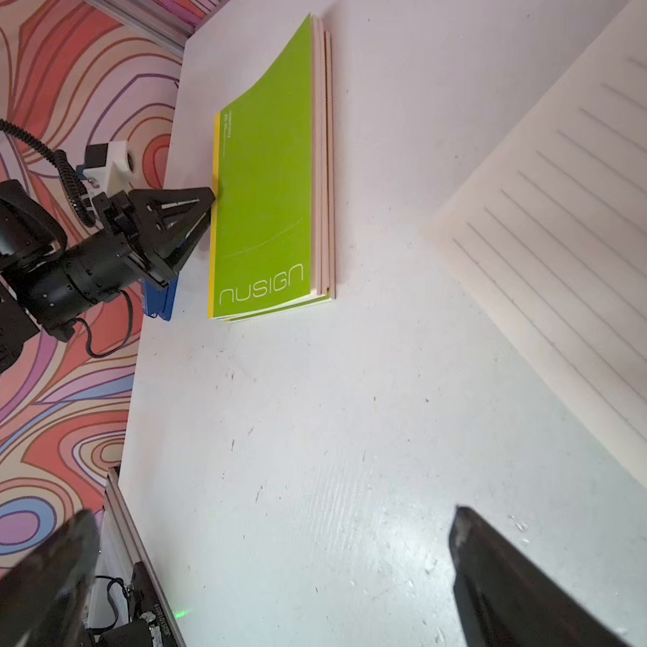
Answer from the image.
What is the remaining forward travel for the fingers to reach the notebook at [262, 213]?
Approximately 26.1 cm.
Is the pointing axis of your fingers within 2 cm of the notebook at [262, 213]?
Nope.
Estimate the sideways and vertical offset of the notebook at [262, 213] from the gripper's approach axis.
Left: 1.6 cm, up: 2.6 cm.
